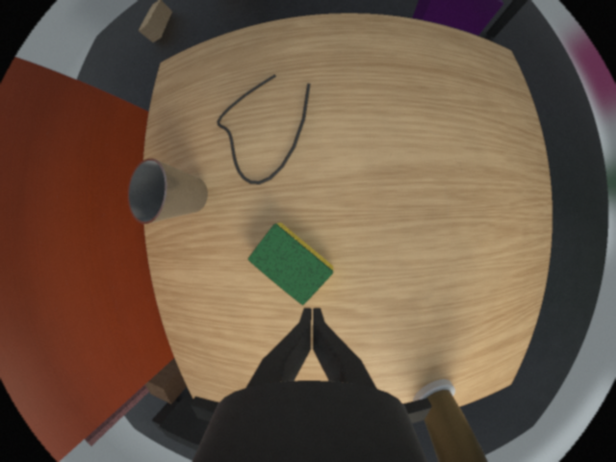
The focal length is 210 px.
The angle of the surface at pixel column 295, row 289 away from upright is 90 degrees.
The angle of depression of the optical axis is 82 degrees.
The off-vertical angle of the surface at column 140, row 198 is 7 degrees.
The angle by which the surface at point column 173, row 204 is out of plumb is 7 degrees.
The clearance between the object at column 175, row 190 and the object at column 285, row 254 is 10.8 centimeters.
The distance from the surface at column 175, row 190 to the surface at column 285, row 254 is 15.6 centimeters.
